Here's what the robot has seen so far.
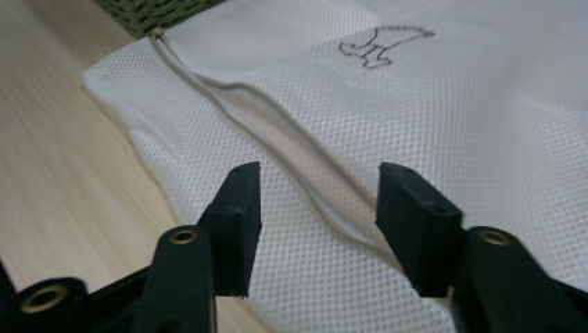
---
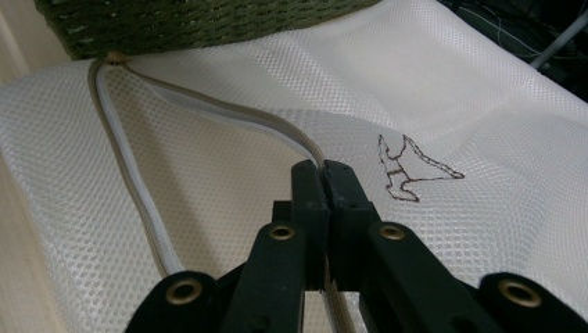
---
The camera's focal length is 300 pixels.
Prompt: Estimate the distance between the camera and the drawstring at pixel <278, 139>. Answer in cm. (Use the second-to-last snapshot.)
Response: 20.3 centimeters

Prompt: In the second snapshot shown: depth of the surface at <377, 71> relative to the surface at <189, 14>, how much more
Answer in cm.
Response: 6.8 centimeters

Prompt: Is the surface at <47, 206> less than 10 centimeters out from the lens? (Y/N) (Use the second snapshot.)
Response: N

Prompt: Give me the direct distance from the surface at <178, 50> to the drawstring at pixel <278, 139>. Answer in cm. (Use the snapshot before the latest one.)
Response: 15.8 centimeters

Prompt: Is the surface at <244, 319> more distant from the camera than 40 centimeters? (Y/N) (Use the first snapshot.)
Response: N

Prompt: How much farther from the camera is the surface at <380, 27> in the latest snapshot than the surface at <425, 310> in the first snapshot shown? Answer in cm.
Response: 19.8 centimeters

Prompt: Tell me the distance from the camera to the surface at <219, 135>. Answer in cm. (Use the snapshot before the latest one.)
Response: 21.0 centimeters

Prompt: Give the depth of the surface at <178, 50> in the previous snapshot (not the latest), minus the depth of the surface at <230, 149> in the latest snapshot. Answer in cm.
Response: 5.2 centimeters

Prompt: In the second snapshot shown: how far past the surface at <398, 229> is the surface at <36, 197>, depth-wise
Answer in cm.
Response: 10.8 centimeters

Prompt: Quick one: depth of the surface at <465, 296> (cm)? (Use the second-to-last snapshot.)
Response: 6.6 centimeters

